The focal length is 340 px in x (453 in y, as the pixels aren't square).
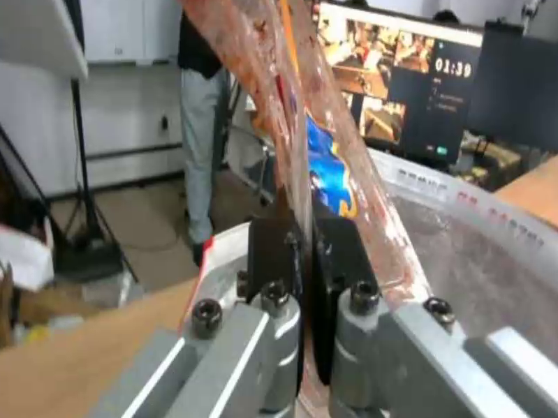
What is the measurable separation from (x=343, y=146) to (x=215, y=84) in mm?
2056

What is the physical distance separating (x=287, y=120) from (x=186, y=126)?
210.8 centimetres

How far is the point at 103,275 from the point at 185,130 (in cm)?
81.6

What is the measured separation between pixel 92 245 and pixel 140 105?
0.96m

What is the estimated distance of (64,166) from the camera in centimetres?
242.0

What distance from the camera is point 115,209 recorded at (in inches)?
101.94

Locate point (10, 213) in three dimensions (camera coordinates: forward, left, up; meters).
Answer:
(2.061, 1.702, -0.023)

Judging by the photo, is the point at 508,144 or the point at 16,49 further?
the point at 508,144

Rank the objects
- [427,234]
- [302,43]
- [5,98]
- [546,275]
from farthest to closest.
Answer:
[5,98] > [427,234] > [546,275] > [302,43]

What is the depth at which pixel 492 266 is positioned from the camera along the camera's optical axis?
1.119ft

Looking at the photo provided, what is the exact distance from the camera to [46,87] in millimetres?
2207

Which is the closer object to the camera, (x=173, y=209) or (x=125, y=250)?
(x=125, y=250)

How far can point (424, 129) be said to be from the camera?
1270 millimetres

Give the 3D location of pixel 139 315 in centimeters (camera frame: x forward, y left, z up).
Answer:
(64.3, 27.1, -15.4)

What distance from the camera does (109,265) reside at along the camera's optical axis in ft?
6.32

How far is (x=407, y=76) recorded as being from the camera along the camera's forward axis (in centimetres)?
123.9

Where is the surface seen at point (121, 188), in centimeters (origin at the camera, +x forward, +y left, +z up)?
(278.7, 131.9, 13.3)

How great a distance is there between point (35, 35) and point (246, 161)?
1.13 metres

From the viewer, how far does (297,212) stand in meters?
0.13

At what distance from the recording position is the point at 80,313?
5.306 ft

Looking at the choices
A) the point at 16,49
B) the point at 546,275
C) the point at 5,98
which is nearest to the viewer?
the point at 546,275

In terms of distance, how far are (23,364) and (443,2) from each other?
4.44 metres
